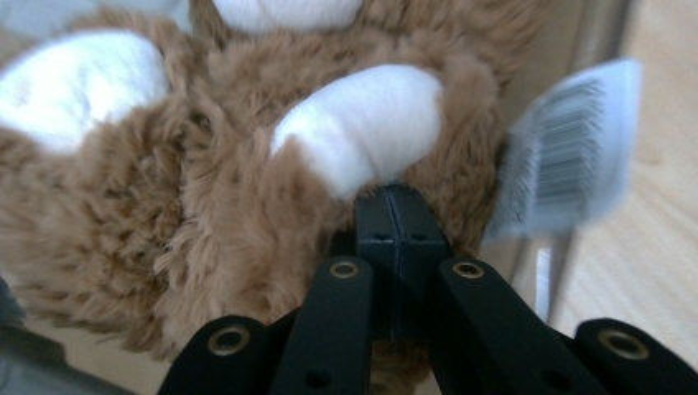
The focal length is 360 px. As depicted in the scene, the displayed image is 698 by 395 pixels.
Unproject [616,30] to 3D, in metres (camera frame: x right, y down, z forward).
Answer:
(0.168, -0.104, 0.222)

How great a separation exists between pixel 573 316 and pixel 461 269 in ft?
0.54

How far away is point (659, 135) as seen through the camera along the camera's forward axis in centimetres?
21.0

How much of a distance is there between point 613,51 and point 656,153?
0.07 meters

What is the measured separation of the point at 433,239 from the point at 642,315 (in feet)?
0.62

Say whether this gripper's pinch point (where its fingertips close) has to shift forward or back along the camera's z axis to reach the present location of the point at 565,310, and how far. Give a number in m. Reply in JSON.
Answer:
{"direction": "forward", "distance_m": 0.083}

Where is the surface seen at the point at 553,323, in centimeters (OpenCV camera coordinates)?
(11.2, 6.9, 19.4)

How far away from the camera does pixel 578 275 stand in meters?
0.20

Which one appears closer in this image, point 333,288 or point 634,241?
point 333,288

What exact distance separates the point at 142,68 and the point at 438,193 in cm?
9.0

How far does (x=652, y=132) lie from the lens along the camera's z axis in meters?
0.21

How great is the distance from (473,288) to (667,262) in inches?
8.04

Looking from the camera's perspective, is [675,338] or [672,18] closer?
[675,338]

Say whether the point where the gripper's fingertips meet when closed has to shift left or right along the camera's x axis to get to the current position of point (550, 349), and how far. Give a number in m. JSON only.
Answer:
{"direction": "right", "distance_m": 0.020}

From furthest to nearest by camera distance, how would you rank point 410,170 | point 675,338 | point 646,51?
1. point 646,51
2. point 675,338
3. point 410,170

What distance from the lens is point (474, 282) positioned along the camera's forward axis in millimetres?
68

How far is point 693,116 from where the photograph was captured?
8.32 inches

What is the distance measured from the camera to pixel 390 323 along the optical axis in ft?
0.27

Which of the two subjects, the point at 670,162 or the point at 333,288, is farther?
the point at 670,162

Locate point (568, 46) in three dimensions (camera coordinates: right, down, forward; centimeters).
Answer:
(13.7, -9.4, 22.1)

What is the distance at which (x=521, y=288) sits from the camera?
0.649 ft

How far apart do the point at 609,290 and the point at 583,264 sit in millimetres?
19

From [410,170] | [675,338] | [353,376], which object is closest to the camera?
[353,376]

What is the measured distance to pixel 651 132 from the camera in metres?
0.21

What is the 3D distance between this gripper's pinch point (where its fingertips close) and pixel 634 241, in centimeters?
17.7

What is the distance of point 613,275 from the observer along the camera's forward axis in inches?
7.77

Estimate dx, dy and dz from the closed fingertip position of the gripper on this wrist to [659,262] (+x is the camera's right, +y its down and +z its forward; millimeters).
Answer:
(164, 30, 86)
